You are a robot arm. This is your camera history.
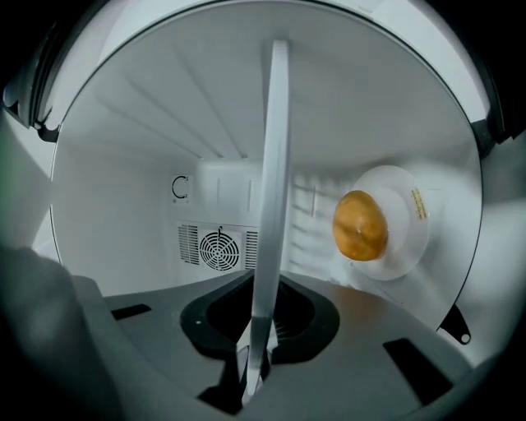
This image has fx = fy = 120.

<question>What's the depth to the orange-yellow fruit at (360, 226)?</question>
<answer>The camera is 11.8 centimeters from the orange-yellow fruit at (360, 226).</answer>
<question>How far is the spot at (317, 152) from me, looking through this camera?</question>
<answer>It's roughly 14.8 centimeters from the lens.</answer>
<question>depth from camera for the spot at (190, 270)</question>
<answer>It's roughly 24.1 centimeters from the lens.</answer>
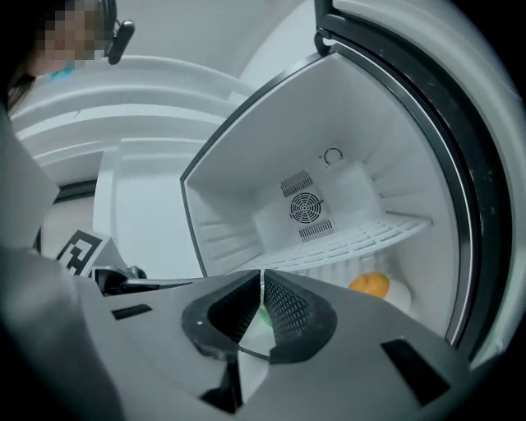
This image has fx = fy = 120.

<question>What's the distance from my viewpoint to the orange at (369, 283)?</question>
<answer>Estimated at 16.6 centimeters.</answer>
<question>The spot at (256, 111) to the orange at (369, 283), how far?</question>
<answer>roughly 35.1 centimeters</answer>
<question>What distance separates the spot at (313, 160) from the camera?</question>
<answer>About 30.6 centimeters from the camera.</answer>
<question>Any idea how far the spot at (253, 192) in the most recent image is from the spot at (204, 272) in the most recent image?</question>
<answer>roughly 27.8 centimeters</answer>
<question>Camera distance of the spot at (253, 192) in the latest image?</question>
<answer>41.1 centimeters, roughly.</answer>
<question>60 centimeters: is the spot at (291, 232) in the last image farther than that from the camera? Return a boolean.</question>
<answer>False</answer>
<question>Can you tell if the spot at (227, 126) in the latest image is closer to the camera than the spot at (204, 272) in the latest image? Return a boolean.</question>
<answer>True</answer>
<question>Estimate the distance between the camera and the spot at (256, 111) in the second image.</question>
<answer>Approximately 15.9 centimeters.</answer>
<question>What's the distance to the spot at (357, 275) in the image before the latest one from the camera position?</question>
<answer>15.3 centimeters, roughly.</answer>
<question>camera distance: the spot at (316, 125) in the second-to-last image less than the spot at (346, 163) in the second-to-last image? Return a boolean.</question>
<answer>True</answer>
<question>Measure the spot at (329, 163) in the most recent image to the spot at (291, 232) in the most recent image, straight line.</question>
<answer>Best guess: 21.1 centimeters.</answer>
